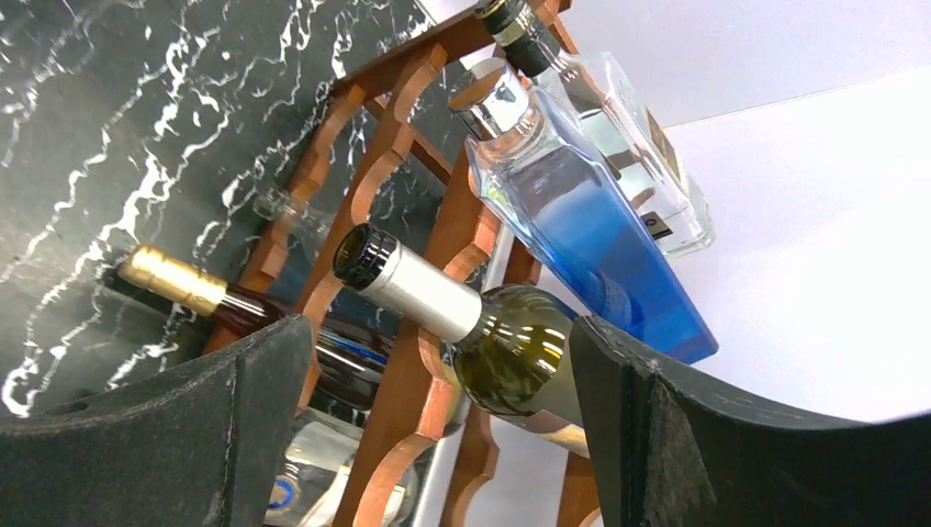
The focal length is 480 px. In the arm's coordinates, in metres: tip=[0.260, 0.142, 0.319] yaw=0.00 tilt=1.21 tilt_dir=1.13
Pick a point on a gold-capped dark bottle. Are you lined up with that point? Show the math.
Gold-capped dark bottle: at (176, 280)
Going straight down, the gripper lands at: (143, 333)
Error right in the image ≈ 0.005 m
Error up in the image ≈ 0.036 m
Image right, in the arm's axes = (cos(yaw), sin(yaw)) = (cos(0.00), sin(0.00)) = (1.000, 0.000)
Image up, in the arm's axes = (-sin(yaw), cos(yaw)) = (0.000, 1.000)
Move = error right · image right + error up · image up = 0.005 · (1.000, 0.000) + 0.036 · (0.000, 1.000) = (0.005, 0.036) m
Goal = tip + move = (0.260, 0.142) + (0.005, 0.036) = (0.265, 0.178) m
Distance to move = √(0.005² + 0.036²) = 0.036 m
Lined up (within 0.02 m)? 0.036 ≥ 0.02, so no
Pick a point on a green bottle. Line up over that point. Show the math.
Green bottle: at (500, 340)
Going straight down, the gripper lands at: (143, 333)
Error right in the image ≈ 0.082 m
Error up in the image ≈ -0.006 m
Image right, in the arm's axes = (cos(yaw), sin(yaw)) = (cos(0.00), sin(0.00)) = (1.000, 0.000)
Image up, in the arm's axes = (-sin(yaw), cos(yaw)) = (0.000, 1.000)
Move = error right · image right + error up · image up = 0.082 · (1.000, 0.000) + (-0.006) · (0.000, 1.000) = (0.082, -0.006) m
Goal = tip + move = (0.260, 0.142) + (0.082, -0.006) = (0.342, 0.136) m
Distance to move = √(0.082² + (-0.006)²) = 0.082 m
Lined up to begin with (within 0.02 m)? 0.082 ≥ 0.02, so no
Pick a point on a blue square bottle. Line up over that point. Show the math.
Blue square bottle: at (593, 231)
Going straight down, the gripper lands at: (143, 333)
Error right in the image ≈ 0.144 m
Error up in the image ≈ 0.056 m
Image right, in the arm's axes = (cos(yaw), sin(yaw)) = (cos(0.00), sin(0.00)) = (1.000, 0.000)
Image up, in the arm's axes = (-sin(yaw), cos(yaw)) = (0.000, 1.000)
Move = error right · image right + error up · image up = 0.144 · (1.000, 0.000) + 0.056 · (0.000, 1.000) = (0.144, 0.056) m
Goal = tip + move = (0.260, 0.142) + (0.144, 0.056) = (0.404, 0.198) m
Distance to move = √(0.144² + 0.056²) = 0.155 m
Lined up to begin with (within 0.02 m)? 0.155 ≥ 0.02, so no
